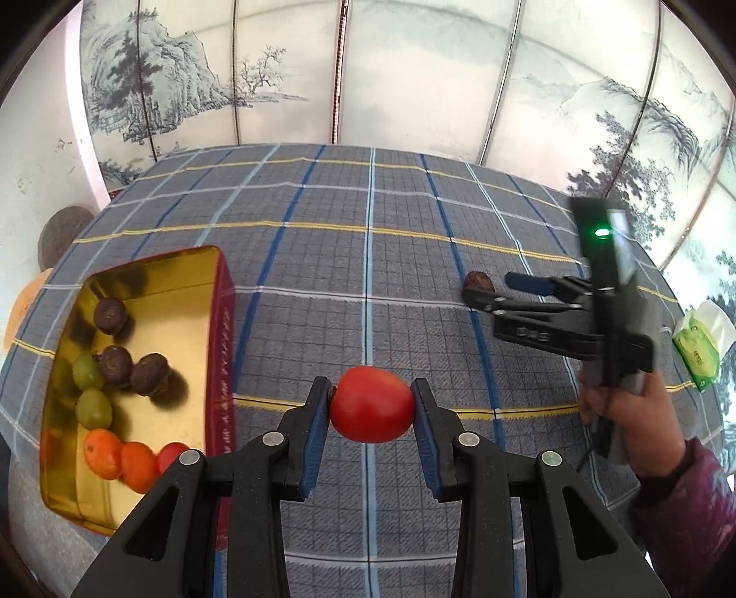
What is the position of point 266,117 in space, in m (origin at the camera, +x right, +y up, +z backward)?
(-0.380, 0.719, -0.819)

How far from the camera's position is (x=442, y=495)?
6.0 cm

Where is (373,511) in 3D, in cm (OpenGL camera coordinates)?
(0.3, -13.0, -15.0)

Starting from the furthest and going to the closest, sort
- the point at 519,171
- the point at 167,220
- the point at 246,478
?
the point at 519,171
the point at 167,220
the point at 246,478

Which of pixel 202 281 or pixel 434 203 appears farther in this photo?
pixel 434 203

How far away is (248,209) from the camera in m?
0.345

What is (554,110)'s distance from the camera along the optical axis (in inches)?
22.70

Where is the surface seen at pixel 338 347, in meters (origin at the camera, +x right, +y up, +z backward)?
(-0.024, -0.030, -0.228)

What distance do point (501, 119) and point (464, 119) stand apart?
12.5cm

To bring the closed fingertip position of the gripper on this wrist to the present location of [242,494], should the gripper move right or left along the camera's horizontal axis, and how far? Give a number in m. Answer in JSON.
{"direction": "left", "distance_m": 0.029}

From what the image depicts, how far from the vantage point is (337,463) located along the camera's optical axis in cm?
17.0

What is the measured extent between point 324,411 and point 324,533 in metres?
0.113

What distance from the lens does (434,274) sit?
0.293m

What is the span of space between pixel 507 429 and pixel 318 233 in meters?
0.281

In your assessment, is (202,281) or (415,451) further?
(202,281)

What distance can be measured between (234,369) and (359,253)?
0.577 ft

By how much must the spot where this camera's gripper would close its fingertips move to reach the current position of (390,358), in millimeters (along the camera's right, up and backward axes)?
(18, -3, -96)

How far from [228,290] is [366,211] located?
0.210 metres

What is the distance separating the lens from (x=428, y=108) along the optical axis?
0.698 m

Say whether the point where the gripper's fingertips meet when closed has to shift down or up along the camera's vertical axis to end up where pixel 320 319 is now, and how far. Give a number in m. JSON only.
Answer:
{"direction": "up", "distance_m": 0.027}

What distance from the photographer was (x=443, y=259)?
31.0 centimetres

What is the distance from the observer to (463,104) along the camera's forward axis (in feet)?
2.201

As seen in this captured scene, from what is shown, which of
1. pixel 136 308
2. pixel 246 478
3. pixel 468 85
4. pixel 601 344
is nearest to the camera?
pixel 246 478

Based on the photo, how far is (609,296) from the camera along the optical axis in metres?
0.127

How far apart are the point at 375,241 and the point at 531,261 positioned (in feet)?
0.706

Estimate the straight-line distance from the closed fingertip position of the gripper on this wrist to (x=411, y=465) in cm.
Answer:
8.8

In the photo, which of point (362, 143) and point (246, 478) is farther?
point (362, 143)
